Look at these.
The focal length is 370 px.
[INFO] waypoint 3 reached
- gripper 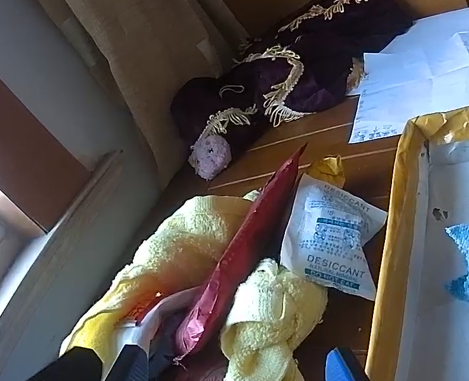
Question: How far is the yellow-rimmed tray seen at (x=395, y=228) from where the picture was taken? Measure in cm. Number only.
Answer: 16.9

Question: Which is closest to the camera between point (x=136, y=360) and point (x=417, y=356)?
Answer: point (x=136, y=360)

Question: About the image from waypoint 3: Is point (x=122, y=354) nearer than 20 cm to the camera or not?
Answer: yes

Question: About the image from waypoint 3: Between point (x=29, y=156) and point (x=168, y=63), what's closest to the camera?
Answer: point (x=29, y=156)

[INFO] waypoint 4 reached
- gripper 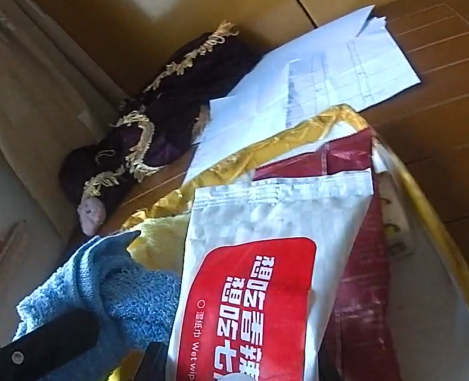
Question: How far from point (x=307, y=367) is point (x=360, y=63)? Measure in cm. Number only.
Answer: 38.7

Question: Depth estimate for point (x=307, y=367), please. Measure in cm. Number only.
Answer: 8.9

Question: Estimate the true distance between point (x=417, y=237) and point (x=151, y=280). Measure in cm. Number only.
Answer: 14.0

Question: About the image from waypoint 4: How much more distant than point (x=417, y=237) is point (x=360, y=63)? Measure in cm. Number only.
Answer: 21.4

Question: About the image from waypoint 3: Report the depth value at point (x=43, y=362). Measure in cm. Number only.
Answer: 34.6

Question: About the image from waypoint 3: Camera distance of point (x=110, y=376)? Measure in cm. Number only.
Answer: 8.7

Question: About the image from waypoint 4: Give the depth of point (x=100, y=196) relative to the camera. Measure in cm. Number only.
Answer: 52.7

